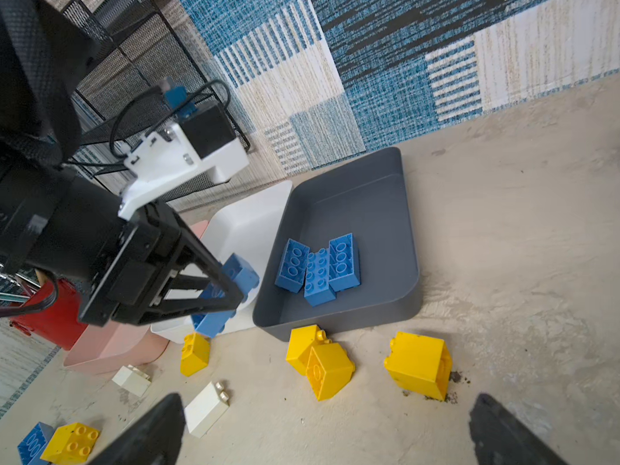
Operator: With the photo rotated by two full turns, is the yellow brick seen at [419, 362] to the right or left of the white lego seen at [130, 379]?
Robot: Right
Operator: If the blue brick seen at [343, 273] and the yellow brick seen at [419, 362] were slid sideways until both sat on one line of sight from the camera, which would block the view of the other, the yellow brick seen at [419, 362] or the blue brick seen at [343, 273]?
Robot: The yellow brick
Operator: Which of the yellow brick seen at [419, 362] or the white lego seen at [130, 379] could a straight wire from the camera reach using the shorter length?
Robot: The yellow brick
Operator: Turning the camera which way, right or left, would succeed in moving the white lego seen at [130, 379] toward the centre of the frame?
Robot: Left
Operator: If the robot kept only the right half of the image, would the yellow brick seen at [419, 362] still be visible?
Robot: Yes
